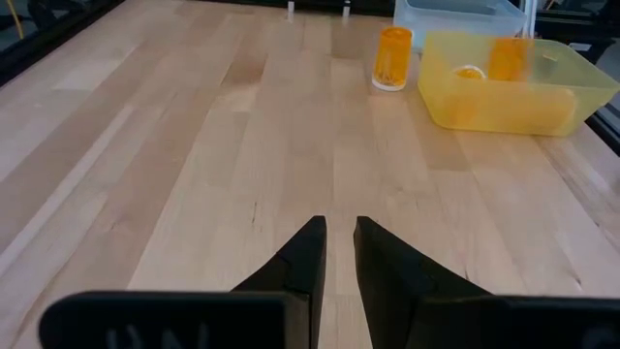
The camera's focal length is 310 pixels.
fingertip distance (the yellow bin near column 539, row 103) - 0.338 m.
